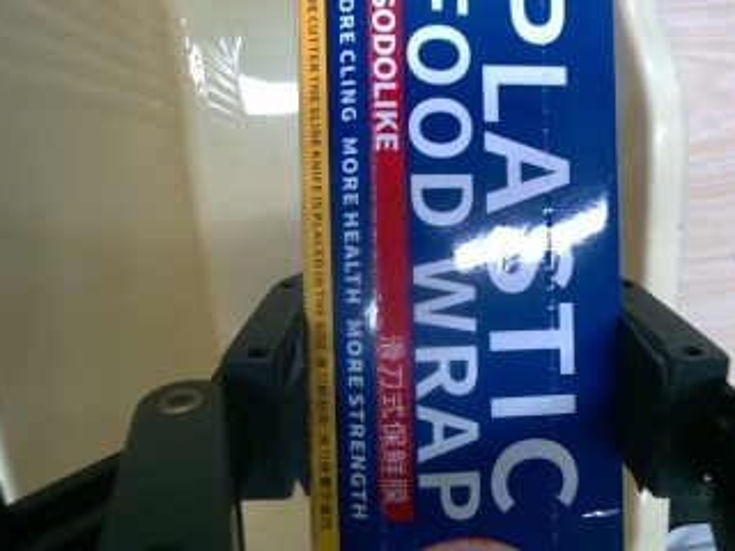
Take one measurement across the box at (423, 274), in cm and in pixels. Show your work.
Actual size ~ 5.2 cm
Endpoints: (305, 276), (615, 272)
Apparent size = sqrt((615 - 305)**2 + (276 - 272)**2) = 310 px
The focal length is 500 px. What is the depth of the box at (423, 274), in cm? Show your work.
Depth = focal length * actual size / apparent size = 500 * 5.2 / 310 = 8.4 cm
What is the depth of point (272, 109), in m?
0.239
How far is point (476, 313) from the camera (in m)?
0.081
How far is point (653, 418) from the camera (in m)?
0.075
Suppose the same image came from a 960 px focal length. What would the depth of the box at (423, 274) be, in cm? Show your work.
Depth = focal length * actual size / apparent size = 960 * 5.2 / 310 = 16.1 cm
